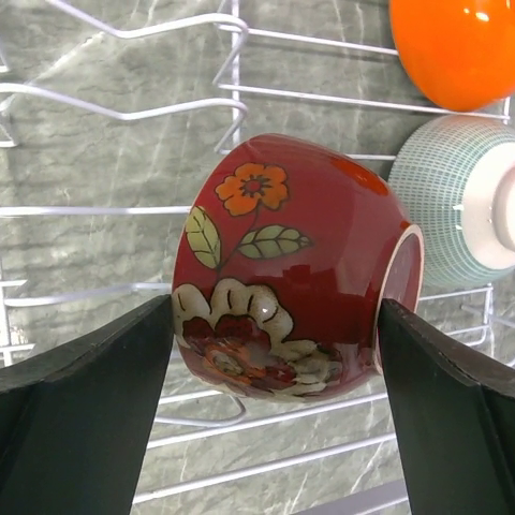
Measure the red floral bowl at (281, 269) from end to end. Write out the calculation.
Real size ≈ 8.8 cm
Endpoints: (264, 398), (330, 151)
Size in pixels = sqrt((330 - 264)^2 + (398 - 151)^2) = 256 px
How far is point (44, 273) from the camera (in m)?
0.21
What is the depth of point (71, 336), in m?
0.22
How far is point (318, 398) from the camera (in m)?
0.14
